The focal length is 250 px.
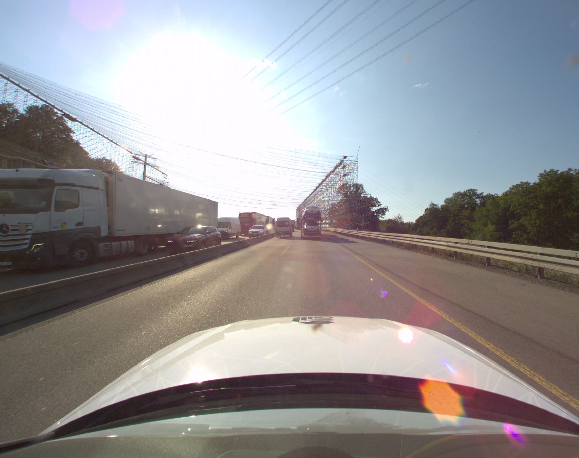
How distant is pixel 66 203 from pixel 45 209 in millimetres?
997

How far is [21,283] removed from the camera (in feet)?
25.1

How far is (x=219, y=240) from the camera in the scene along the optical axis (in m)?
16.9

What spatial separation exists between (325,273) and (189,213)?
14.5 meters

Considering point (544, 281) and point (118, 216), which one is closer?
point (544, 281)

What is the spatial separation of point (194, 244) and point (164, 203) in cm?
382

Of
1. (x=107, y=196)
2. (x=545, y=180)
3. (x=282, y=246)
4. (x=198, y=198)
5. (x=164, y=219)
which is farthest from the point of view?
(x=545, y=180)

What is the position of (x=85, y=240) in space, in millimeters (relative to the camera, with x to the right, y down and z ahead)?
(-8276, 465, 10926)

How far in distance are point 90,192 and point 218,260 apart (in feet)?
18.5

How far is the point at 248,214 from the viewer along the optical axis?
41766mm

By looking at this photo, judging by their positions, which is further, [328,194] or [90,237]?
[328,194]

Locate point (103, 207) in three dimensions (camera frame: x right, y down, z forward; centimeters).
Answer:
(-788, -92, 1131)

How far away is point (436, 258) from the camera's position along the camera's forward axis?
34.4 feet

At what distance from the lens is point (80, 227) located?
33.6ft

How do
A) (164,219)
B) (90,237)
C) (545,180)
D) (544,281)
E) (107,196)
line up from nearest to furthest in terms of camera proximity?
(544,281)
(90,237)
(107,196)
(164,219)
(545,180)

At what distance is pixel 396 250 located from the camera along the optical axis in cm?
1382

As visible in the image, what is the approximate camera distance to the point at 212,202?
944 inches

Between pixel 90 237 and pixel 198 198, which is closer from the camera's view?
pixel 90 237

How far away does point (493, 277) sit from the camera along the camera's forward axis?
6538 mm

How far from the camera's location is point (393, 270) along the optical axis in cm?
781

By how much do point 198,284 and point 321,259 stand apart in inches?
224

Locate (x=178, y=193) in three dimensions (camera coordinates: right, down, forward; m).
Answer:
(-7.42, -2.39, 17.40)

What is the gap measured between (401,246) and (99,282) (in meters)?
15.6
